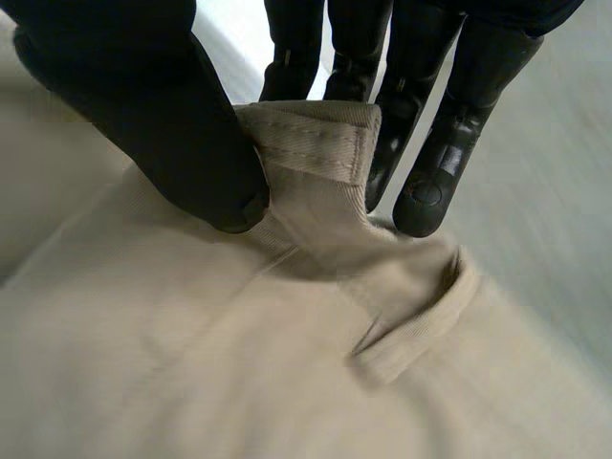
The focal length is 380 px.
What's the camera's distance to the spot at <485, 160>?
Somewhere near 0.703 metres.

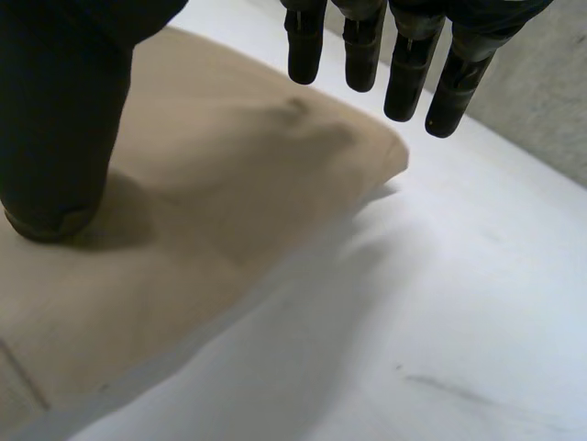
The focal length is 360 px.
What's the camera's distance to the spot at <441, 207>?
Somewhere near 0.290 metres.

